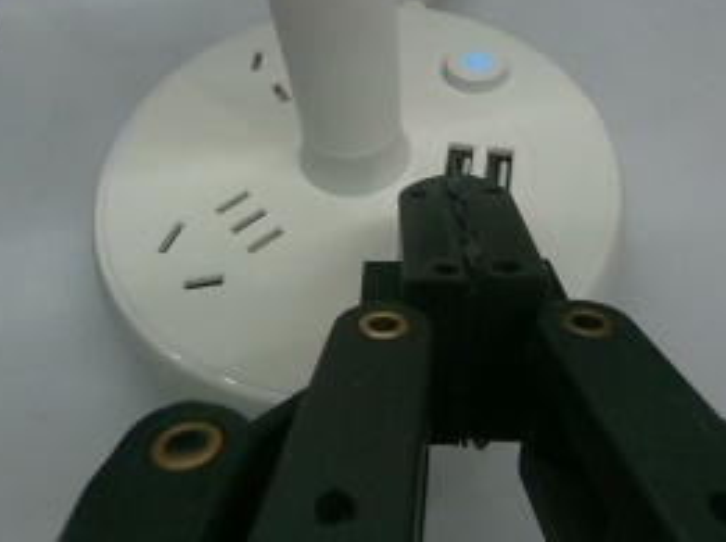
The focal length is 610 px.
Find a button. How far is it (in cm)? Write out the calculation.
Location: (477, 65)
Edges: (443, 70), (507, 70)
Size in pixels = 507 - 443 = 64 px
Real size ≈ 1.6 cm
Distance = focal length · real size / size in pixels = 610 · 1.6 / 64 = 15.2 cm
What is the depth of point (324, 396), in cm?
6.1
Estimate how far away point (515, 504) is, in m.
0.120
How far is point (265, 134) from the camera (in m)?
0.144
